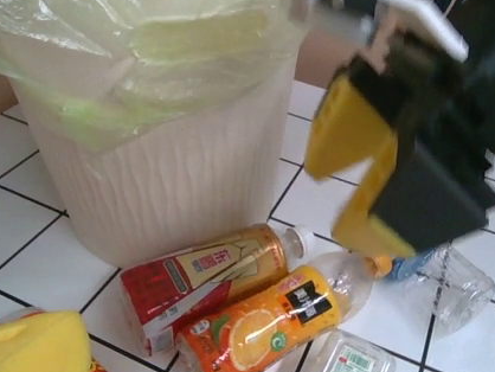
Suppose a check flags an error unless the red-label bottle located at (x=201, y=275) sits right of the gripper from the camera's view. Would the check pass?
Answer:
No.
If a rail moved the gripper sideways until it reached the red-label bottle located at (x=201, y=275), would it carry the gripper right or left in the camera image?
Answer:
Left.
If you read the photo like a line of English text, does the bin located at (x=149, y=56) come after or before the middle?
Answer:
Before.
Would cropping away the right half of the photo leave the part of the bin located at (x=149, y=56) in it?
Answer:
Yes.
If this image were a map with north pointing down, which of the red-label bottle located at (x=201, y=275) or the orange bottle located at (x=268, y=333) would lie further north?
Answer:
The orange bottle.
